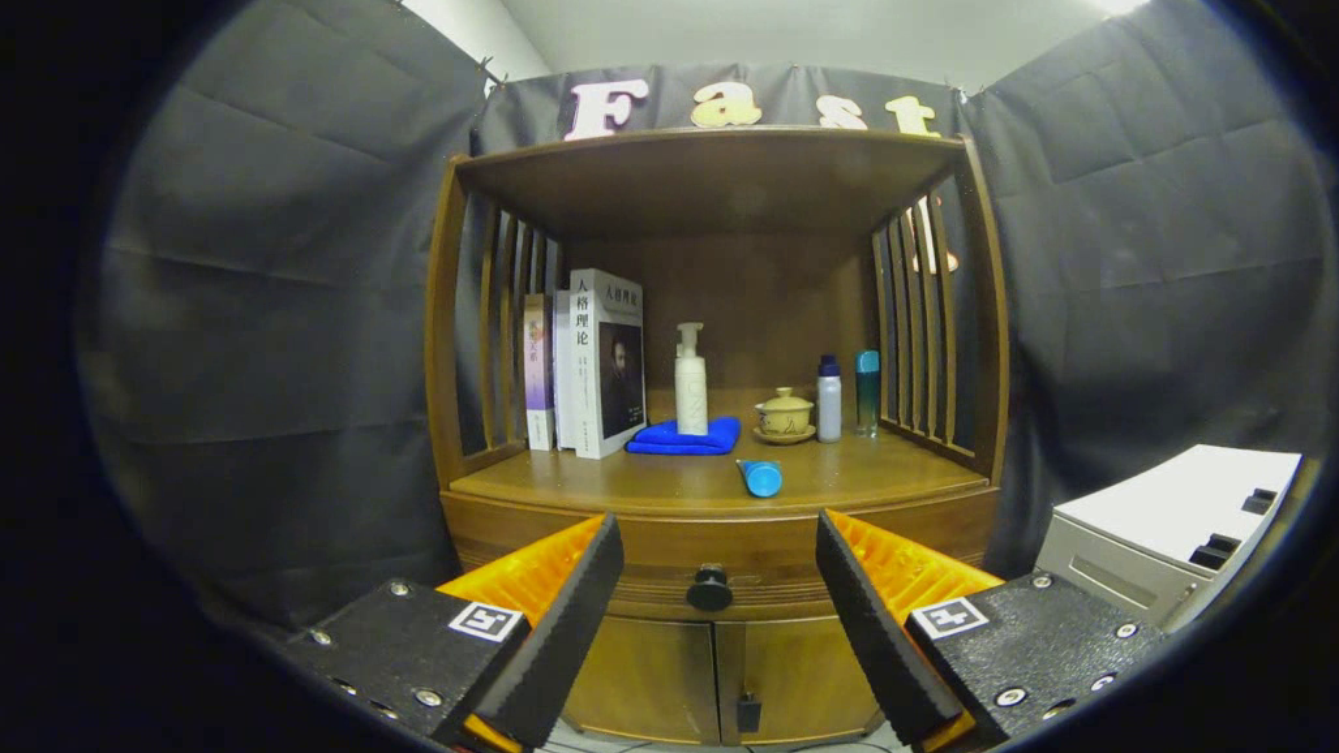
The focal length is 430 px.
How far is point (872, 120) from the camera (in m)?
1.185
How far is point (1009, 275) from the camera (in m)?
1.065
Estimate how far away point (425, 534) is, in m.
0.750
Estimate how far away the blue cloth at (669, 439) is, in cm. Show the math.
Real span ≈ 14.6 cm
Opposite edges: (629, 442), (739, 434)
Span in pixels = √((739 - 629)² + (442 - 434)²) = 110 px
Depth = focal length × real span / span in pixels = 430 × 14.6 / 110 = 57.1 cm
